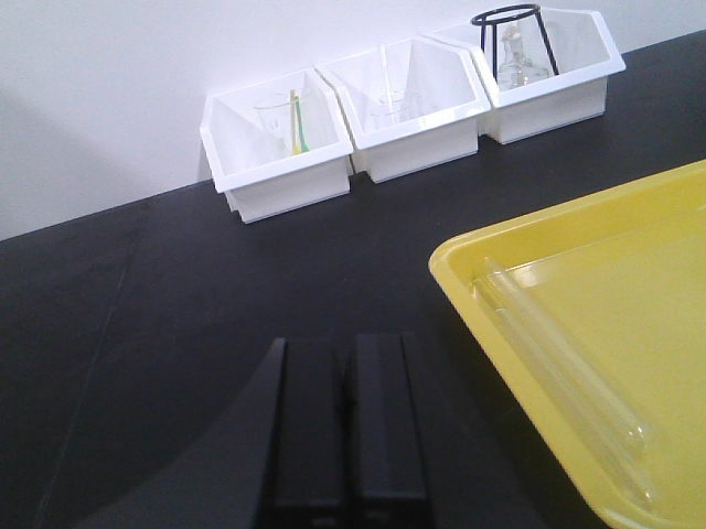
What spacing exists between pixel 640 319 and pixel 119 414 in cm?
35.6

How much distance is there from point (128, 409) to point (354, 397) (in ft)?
1.14

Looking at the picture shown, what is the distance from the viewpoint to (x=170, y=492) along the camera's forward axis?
6.8cm

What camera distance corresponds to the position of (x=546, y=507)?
0.25m

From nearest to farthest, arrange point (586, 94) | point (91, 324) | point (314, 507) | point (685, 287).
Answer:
point (314, 507) < point (685, 287) < point (91, 324) < point (586, 94)

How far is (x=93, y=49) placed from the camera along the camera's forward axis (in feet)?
2.32

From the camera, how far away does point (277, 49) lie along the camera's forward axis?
75.2 centimetres

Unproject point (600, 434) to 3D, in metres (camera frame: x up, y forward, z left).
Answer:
(-0.099, 0.277, -0.131)

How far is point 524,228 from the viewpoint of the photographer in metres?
0.41

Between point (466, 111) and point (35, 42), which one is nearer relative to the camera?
point (466, 111)

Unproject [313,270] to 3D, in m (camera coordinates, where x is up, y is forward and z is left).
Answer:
(-0.029, 0.497, 0.025)

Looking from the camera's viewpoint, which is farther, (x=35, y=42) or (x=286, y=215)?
(x=35, y=42)

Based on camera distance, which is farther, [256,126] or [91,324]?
[256,126]

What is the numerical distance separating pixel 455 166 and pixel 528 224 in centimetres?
21.8

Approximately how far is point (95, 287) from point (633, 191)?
51.7 centimetres

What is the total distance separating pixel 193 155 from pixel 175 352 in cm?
42.1

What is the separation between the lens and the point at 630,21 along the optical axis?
0.83 meters

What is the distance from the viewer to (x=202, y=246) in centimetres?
60.3

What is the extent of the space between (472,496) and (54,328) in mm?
535

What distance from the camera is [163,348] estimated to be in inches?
17.57

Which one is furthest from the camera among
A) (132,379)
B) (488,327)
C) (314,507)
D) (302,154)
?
(302,154)

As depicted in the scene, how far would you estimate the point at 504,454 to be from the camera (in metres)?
0.28

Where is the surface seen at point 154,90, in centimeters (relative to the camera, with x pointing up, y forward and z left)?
(20.2, 74.4, 25.3)
